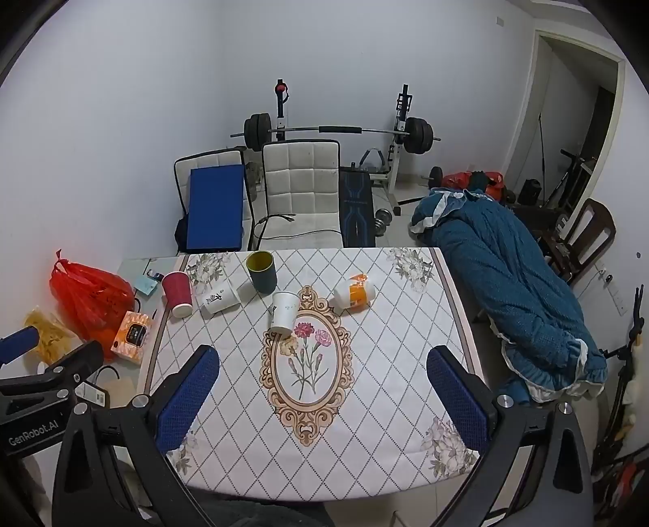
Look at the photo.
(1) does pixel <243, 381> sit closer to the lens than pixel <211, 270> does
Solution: yes
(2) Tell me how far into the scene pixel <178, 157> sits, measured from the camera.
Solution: 1.145 m
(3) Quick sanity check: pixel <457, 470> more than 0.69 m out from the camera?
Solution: no
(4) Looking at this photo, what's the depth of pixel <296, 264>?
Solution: 0.759 m
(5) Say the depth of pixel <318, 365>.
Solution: 0.565 m
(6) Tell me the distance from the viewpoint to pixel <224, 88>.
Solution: 1.554 m
